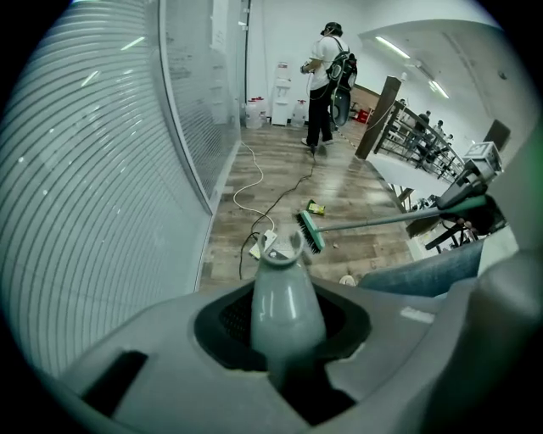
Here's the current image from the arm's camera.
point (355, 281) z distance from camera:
2.2 ft
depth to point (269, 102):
6.3 ft
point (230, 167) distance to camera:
4.1 ft
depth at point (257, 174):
4.0 ft
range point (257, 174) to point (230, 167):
1.0 ft
